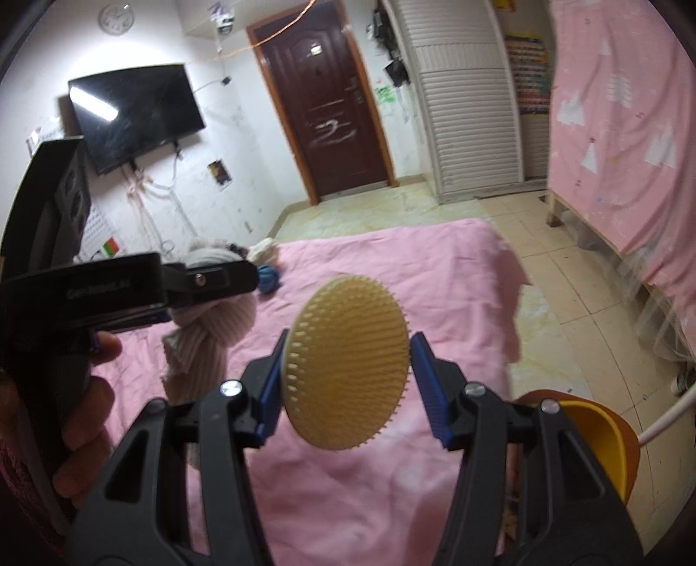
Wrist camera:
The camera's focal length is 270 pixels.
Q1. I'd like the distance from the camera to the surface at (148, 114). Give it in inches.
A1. 36.1 in

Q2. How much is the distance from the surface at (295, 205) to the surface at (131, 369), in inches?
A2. 102.4 in

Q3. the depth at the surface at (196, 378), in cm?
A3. 12.8 cm

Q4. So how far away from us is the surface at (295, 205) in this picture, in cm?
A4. 270.4 cm

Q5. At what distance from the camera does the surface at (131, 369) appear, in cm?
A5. 26.7 cm

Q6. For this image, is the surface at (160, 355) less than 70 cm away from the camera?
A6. Yes

